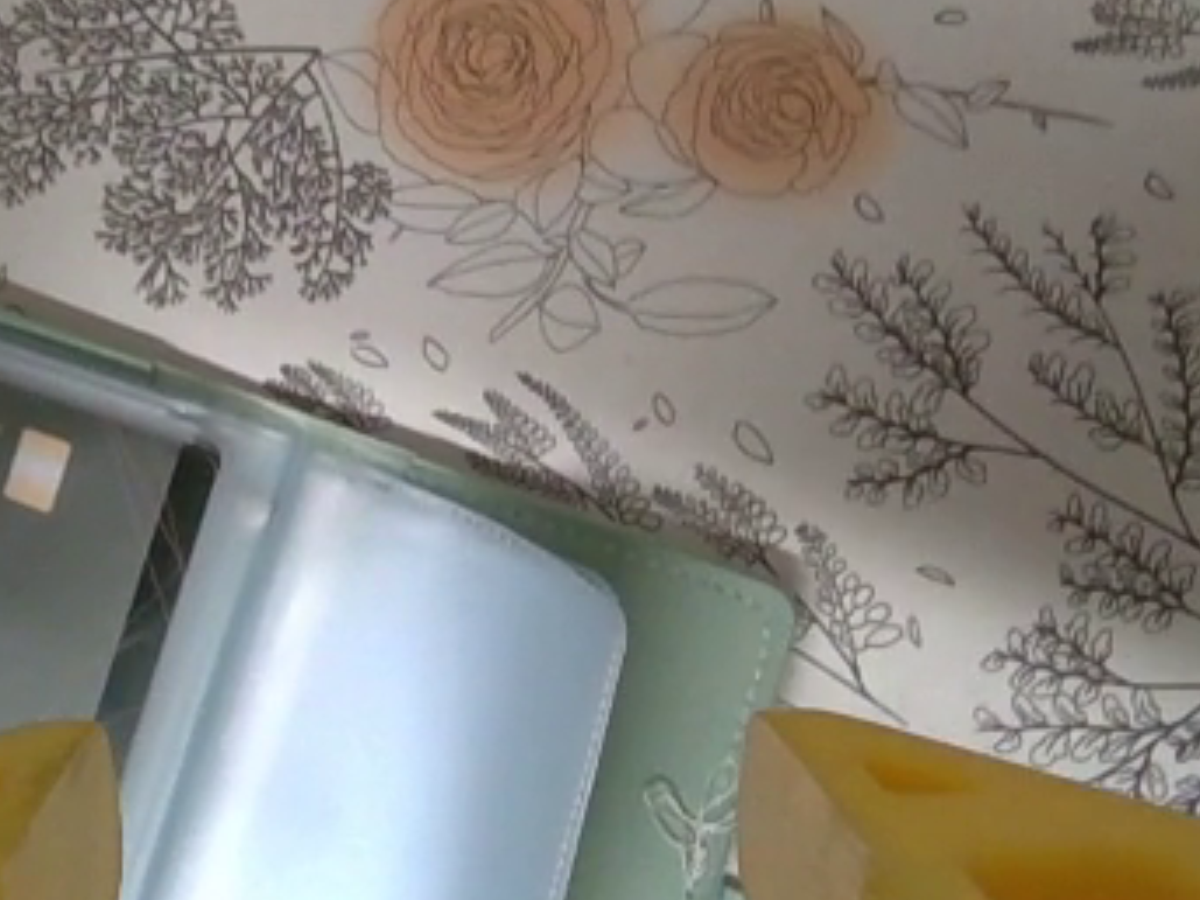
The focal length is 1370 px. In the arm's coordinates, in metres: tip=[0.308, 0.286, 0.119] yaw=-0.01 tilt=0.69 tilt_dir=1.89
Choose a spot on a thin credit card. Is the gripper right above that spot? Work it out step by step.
Thin credit card: at (1, 548)
Going straight down, the gripper lands at: (612, 664)
Error right in the picture ≈ -0.090 m
Error up in the picture ≈ 0.017 m
Picture right, in the arm's axes = (cos(yaw), sin(yaw)) = (cos(-0.01), sin(-0.01)) = (1.000, -0.010)
Picture up, in the arm's axes = (-sin(yaw), cos(yaw)) = (0.010, 1.000)
Move = error right × picture right + error up × picture up = -0.090 × (1.000, -0.010) + 0.017 × (0.010, 1.000) = (-0.090, 0.018) m
Goal = tip + move = (0.308, 0.286) + (-0.090, 0.018) = (0.218, 0.304) m
Distance to move = √((-0.090)² + 0.018²) = 0.092 m
Lined up (within 0.02 m)? 0.092 ≥ 0.02, so no
